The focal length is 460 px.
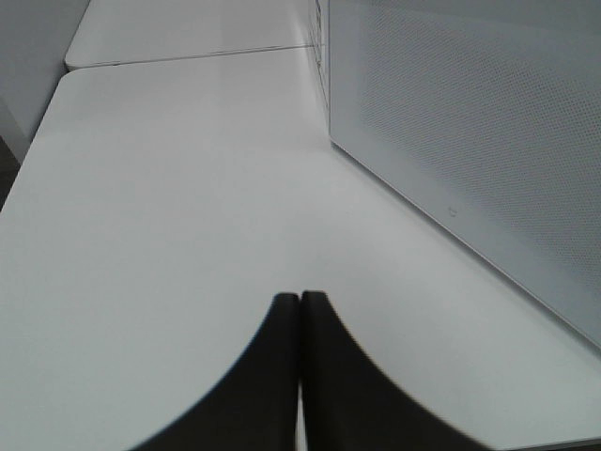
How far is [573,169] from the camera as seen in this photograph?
295mm

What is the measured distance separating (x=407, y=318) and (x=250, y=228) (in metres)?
0.171

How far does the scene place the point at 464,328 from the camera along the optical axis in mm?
377

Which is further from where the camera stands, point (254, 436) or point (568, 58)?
point (568, 58)

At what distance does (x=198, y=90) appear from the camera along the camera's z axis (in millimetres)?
623

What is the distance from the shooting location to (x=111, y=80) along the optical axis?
2.136 feet

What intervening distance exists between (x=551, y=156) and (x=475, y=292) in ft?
0.468

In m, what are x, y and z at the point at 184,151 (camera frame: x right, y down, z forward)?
(-0.133, -0.062, 0.542)

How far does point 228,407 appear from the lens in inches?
2.72

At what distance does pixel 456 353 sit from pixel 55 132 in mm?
518

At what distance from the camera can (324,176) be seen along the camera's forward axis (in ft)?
1.648

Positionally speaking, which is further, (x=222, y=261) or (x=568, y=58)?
(x=222, y=261)

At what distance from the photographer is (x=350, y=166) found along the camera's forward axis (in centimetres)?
50.9

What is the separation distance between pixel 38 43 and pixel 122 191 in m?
0.289

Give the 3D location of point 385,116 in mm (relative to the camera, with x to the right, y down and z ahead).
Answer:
(80, -82, 429)

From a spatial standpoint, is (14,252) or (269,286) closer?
(269,286)

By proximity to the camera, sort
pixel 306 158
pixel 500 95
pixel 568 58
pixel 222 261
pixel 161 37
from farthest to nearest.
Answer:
pixel 161 37, pixel 306 158, pixel 222 261, pixel 500 95, pixel 568 58

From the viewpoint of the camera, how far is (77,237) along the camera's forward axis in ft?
1.528

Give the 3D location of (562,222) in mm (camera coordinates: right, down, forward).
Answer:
(181, 12, 320)

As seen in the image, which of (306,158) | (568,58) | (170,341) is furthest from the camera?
(306,158)

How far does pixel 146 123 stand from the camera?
22.95 inches

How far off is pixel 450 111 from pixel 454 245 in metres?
0.135

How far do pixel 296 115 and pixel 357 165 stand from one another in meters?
0.117
